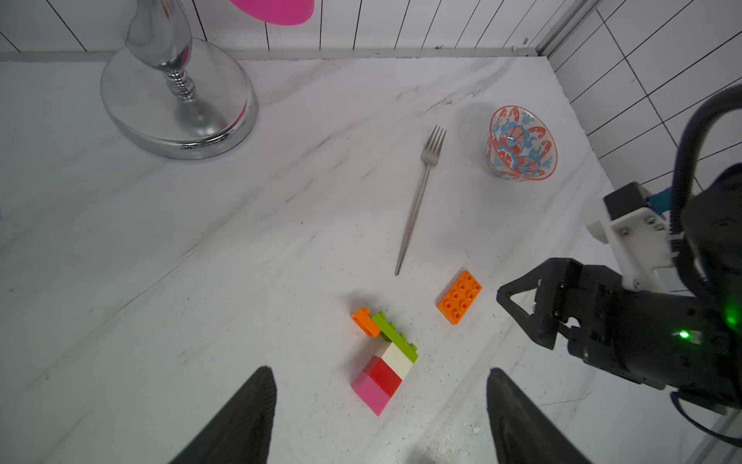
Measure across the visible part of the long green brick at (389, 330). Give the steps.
Physical size ≈ 6.2 cm
Edge pixels: (374, 315), (416, 359)
Size in pixels = √((416 − 374)² + (359 − 315)²) = 61 px
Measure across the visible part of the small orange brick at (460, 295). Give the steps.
Physical size ≈ 6.2 cm
Edge pixels: (445, 316), (474, 279)
Size in pixels = √((474 − 445)² + (316 − 279)²) = 47 px
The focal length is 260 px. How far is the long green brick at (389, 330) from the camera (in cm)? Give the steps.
Distance = focal length × physical size / size in pixels = 260 × 6.2 / 61 = 26.4 cm
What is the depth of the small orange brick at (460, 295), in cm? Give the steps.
Distance = focal length × physical size / size in pixels = 260 × 6.2 / 47 = 34.3 cm
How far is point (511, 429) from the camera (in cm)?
7.6
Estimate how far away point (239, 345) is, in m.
0.260
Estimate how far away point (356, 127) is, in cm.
37.4
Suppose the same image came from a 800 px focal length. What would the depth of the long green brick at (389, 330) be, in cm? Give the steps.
Distance = focal length × physical size / size in pixels = 800 × 6.2 / 61 = 81.3 cm
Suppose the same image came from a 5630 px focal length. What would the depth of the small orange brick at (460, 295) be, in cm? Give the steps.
Distance = focal length × physical size / size in pixels = 5630 × 6.2 / 47 = 742.7 cm
